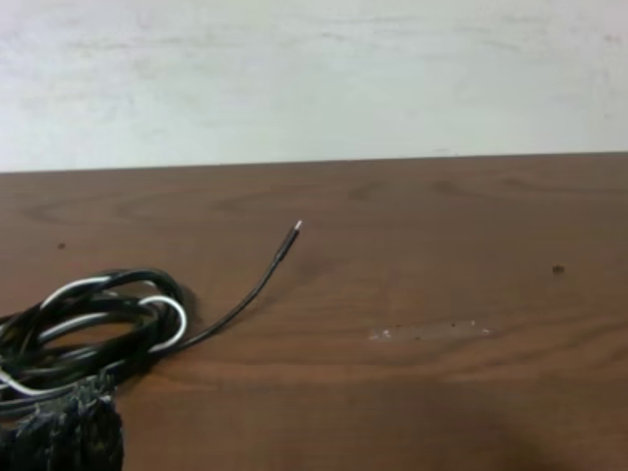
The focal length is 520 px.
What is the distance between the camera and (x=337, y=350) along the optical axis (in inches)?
13.31

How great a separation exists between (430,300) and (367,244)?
9.1cm

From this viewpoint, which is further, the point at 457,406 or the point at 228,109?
the point at 228,109

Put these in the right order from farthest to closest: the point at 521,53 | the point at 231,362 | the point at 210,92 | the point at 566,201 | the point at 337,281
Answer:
the point at 210,92, the point at 521,53, the point at 566,201, the point at 337,281, the point at 231,362

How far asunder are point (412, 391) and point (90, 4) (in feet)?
1.60

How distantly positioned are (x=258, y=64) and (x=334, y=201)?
0.17 m

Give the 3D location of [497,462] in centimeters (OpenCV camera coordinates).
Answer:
(9.3, 11.5, 25.4)

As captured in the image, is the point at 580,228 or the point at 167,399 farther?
the point at 580,228

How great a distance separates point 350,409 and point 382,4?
0.40m

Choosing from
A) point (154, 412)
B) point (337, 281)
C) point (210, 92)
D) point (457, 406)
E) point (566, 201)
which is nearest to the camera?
point (457, 406)

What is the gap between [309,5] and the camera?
51.8cm

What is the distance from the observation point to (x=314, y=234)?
0.47 m

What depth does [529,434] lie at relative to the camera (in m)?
0.27

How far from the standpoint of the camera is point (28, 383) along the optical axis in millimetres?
317

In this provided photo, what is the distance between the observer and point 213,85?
22.39 inches

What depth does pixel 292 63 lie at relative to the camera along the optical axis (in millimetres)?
549

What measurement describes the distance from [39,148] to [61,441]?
0.62 meters

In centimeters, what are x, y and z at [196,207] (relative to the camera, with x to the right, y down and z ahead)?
(-11.6, -2.8, 53.6)

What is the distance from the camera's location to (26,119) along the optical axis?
0.61 m

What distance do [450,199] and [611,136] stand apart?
221 mm

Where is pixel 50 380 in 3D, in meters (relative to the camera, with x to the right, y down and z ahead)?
(-0.152, 0.085, 0.319)

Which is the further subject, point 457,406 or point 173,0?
point 173,0

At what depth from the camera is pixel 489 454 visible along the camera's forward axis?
10.16 inches
